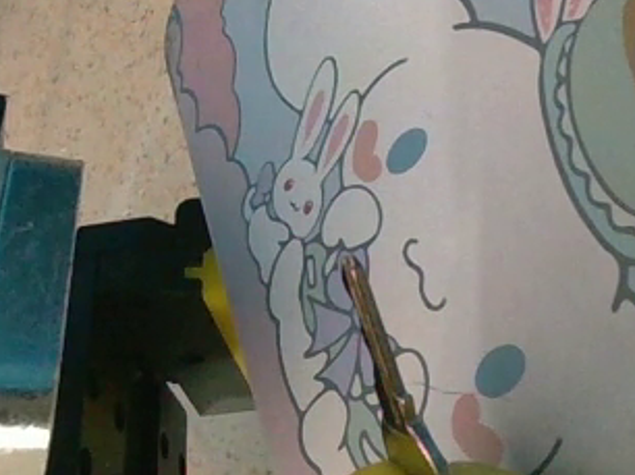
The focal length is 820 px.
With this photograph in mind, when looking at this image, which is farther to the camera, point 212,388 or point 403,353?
point 212,388

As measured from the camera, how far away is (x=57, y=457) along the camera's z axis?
0.491 ft

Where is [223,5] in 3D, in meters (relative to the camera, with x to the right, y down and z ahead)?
(-0.018, -0.045, 0.160)

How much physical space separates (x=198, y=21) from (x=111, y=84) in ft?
0.664

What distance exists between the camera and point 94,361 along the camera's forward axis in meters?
0.163

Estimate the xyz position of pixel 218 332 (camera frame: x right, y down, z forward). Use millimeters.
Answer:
(-20, 20, 178)

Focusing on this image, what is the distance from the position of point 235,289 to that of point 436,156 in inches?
2.00

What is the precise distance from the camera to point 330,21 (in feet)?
0.442

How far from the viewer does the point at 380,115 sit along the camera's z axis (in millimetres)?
121

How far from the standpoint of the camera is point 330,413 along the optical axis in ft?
0.397

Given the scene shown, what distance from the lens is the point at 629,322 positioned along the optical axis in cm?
8.7

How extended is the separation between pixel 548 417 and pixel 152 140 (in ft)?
0.835

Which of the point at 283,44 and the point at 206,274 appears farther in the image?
the point at 206,274

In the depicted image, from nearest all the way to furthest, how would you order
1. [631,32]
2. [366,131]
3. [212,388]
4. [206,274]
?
[631,32] < [366,131] < [206,274] < [212,388]

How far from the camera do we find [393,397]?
0.308 ft

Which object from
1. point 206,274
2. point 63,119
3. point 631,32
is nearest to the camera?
point 631,32

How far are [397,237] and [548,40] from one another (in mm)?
34

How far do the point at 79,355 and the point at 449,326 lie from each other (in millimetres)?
84

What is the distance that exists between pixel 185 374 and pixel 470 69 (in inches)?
4.36

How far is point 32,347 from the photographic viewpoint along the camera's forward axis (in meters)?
0.101

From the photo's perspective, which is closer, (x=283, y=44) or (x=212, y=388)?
(x=283, y=44)

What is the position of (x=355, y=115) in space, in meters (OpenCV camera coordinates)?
(0.006, -0.019, 0.124)

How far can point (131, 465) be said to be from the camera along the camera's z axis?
16.8 cm
